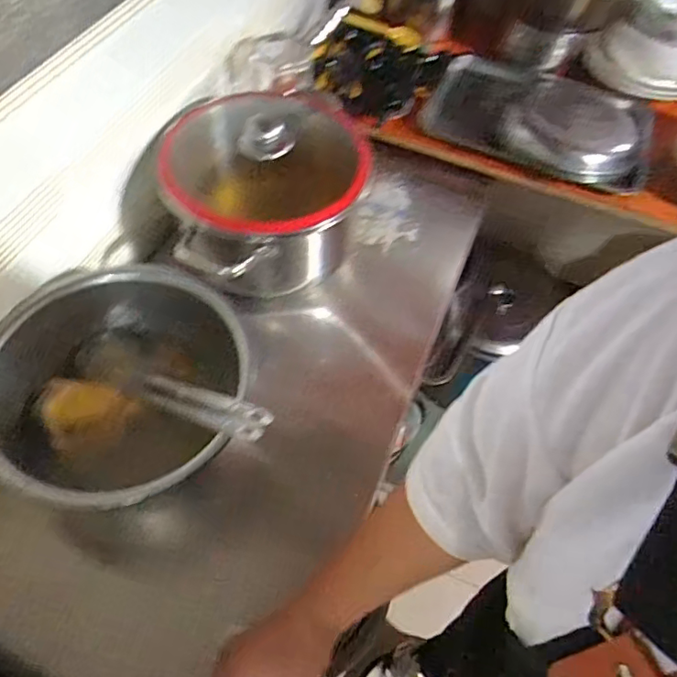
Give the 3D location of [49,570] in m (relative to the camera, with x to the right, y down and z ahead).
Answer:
(-0.300, 0.240, 0.574)

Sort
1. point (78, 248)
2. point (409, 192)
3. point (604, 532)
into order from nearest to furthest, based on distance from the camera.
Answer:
point (604, 532), point (78, 248), point (409, 192)

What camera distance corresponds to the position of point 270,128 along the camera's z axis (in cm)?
62.5

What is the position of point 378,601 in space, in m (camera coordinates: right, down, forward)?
(0.033, 0.216, 0.461)

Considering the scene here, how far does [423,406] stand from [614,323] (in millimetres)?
1144

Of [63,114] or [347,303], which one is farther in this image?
[347,303]

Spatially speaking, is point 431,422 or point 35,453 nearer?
point 35,453

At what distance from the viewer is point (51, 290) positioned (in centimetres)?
56.4

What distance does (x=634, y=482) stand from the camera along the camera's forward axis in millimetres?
236

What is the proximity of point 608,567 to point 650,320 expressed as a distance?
0.361 feet

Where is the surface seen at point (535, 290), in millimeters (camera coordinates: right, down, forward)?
(462, -112, 1341)

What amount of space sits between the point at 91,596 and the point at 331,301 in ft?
1.518

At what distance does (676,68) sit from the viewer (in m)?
0.906

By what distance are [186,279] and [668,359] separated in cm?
47.5

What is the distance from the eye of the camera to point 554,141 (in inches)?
32.67

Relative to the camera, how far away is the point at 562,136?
0.835m

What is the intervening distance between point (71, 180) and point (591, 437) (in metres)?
0.650

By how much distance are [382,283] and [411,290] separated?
1.77 inches

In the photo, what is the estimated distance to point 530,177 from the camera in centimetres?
83.2

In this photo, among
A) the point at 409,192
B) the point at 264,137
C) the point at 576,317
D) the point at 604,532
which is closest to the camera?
the point at 604,532

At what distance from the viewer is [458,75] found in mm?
972

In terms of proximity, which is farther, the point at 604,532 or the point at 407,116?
the point at 407,116

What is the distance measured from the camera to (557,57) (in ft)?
3.133
